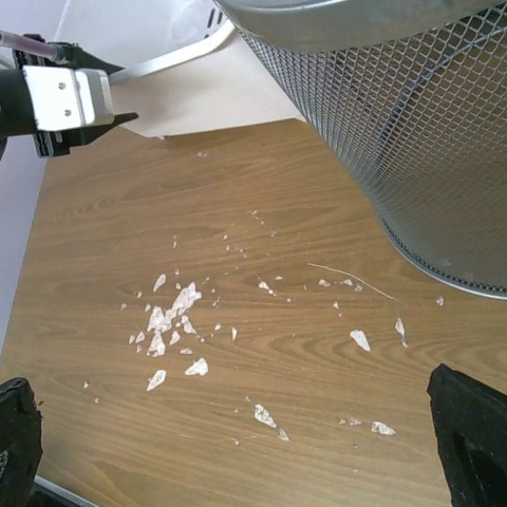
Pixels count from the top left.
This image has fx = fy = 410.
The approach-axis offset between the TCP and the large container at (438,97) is 6 cm.
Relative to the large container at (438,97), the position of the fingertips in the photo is lower.
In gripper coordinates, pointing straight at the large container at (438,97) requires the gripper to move up.
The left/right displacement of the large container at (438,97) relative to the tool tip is 6 cm to the right.
